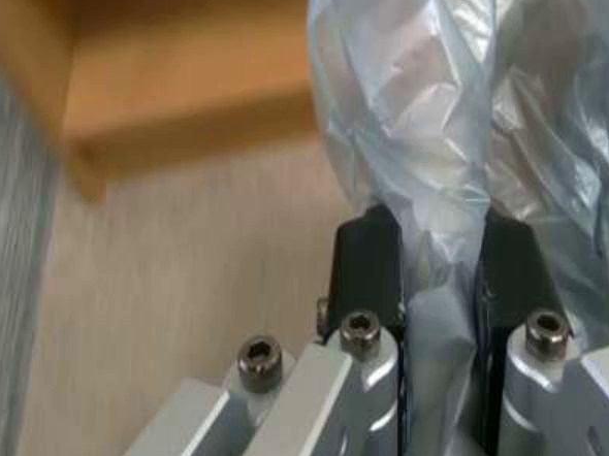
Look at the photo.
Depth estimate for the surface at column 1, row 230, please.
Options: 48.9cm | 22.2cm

48.9cm

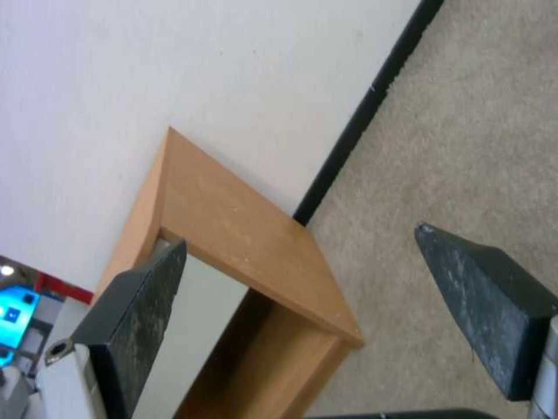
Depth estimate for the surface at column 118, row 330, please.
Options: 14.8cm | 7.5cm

7.5cm

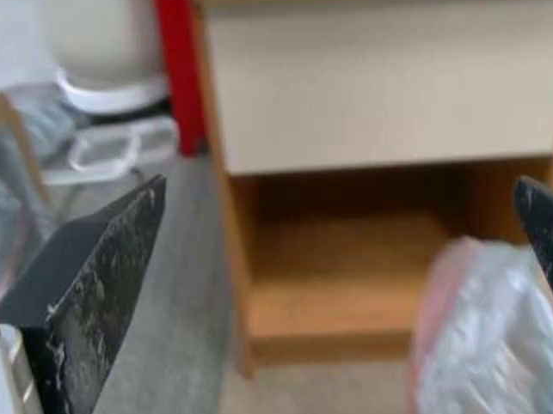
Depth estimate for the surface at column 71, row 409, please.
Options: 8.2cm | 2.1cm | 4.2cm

8.2cm

